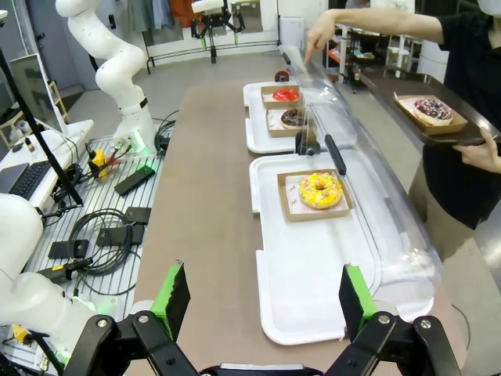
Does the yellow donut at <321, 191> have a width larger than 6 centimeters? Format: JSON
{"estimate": true}
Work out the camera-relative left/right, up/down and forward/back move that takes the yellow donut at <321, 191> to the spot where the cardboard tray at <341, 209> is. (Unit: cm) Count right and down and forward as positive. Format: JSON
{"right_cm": 3.9, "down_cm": 3.8, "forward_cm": -2.3}
